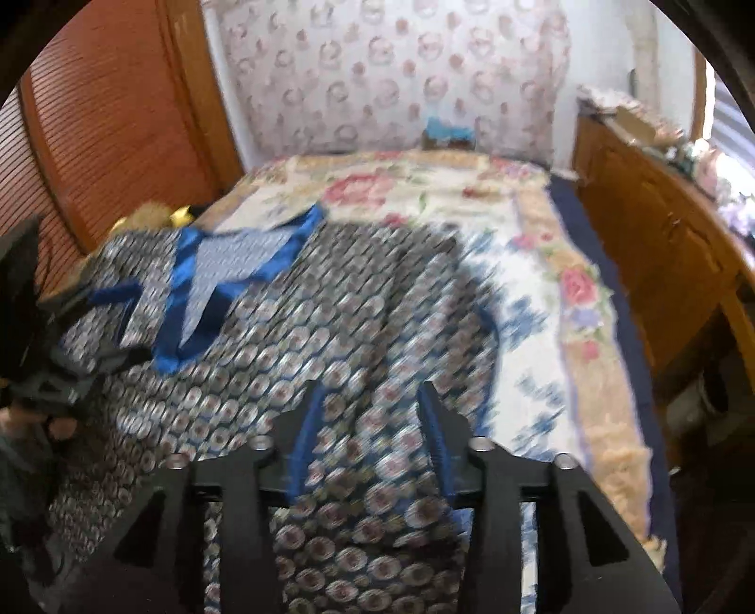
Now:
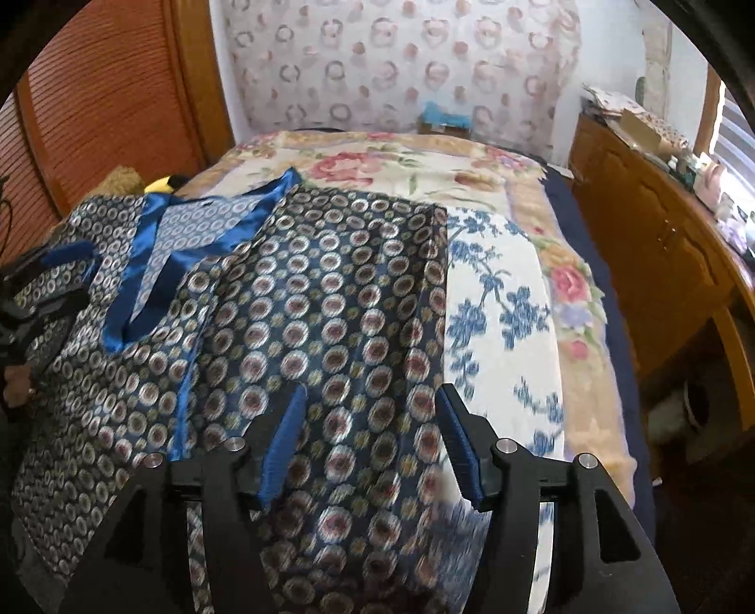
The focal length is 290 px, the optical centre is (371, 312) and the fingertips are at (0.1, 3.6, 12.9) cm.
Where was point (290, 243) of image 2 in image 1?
[322, 271]
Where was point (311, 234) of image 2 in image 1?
[340, 263]
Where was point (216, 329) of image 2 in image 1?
[264, 347]
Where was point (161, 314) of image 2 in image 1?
[213, 337]
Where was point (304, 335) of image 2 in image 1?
[338, 349]
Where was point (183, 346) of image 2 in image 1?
[236, 363]
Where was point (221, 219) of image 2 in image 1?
[257, 251]
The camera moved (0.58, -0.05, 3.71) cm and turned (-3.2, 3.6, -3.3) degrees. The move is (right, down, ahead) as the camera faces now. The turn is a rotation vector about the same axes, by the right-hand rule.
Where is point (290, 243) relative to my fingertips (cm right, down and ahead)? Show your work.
In image 1: (322, 271)
Lens distortion: too large to triangulate
Estimated depth ≈ 21.4 cm
Right of the camera ≈ -6.3 cm
Down from the camera ≈ -5.3 cm
Offset = (right, down, depth) - fingertips = (-6.3, -5.3, 21.4) - (0.1, 3.6, 12.9) = (-6.4, -8.9, 8.5) cm
Between the fingers? no
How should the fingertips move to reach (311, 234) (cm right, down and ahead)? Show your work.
In image 1: (340, 263)
Lens distortion: too large to triangulate
Estimated depth ≈ 22.0 cm
Right of the camera ≈ -4.8 cm
Down from the camera ≈ -6.2 cm
Offset = (right, down, depth) - fingertips = (-4.8, -6.2, 22.0) - (0.1, 3.6, 12.9) = (-4.9, -9.8, 9.1) cm
Between the fingers? no
